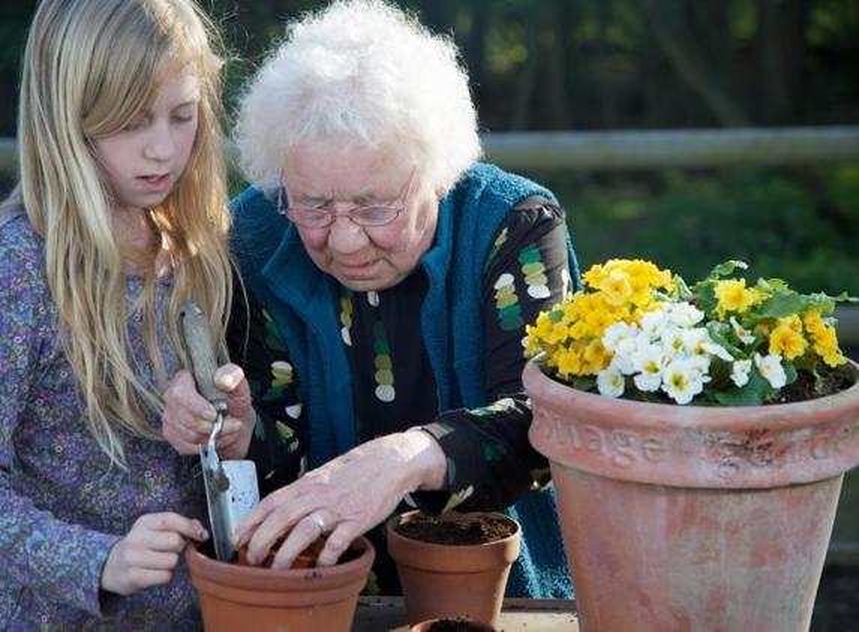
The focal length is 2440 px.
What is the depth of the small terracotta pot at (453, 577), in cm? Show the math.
Edge pixels: (388, 547), (519, 547)
Physical span ≈ 13.0 cm
Span in pixels = 519 − 388 = 131 px
Depth = focal length × physical span / span in pixels = 2440 × 13.0 / 131 = 242.1 cm
